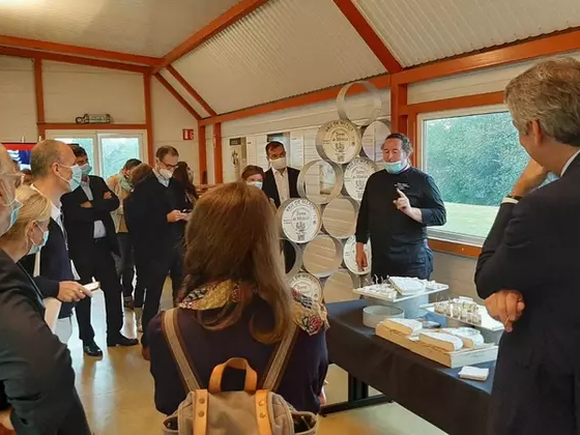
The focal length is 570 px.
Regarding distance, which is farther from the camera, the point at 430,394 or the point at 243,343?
the point at 430,394

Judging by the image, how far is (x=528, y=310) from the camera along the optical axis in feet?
4.45

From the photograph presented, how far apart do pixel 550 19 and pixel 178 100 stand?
7.47 m

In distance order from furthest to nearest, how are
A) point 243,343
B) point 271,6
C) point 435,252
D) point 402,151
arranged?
point 271,6 → point 435,252 → point 402,151 → point 243,343

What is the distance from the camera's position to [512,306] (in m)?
1.35

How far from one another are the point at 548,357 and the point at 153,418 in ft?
8.90

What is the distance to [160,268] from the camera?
4554 mm

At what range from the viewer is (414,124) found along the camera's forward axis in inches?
189

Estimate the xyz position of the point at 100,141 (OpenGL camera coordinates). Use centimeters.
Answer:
(-317, 128, -949)

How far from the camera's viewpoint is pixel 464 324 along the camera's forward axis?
259 centimetres

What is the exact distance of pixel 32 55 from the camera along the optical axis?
8786 millimetres

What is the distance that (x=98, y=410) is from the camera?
355cm

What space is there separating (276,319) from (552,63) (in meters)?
0.87

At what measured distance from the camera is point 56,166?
313cm

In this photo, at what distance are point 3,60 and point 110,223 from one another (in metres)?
5.83

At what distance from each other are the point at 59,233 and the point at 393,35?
3.00 m

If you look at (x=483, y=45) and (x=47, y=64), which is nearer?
(x=483, y=45)

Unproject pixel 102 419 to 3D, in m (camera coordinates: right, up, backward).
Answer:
(-1.14, -1.22, -3.42)

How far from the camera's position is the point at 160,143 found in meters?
9.86

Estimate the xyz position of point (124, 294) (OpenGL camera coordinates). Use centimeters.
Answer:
(-180, -84, -617)

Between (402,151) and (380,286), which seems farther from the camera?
(402,151)

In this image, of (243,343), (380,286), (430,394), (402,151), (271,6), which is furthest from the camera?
(271,6)

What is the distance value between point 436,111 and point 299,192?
4.10 ft
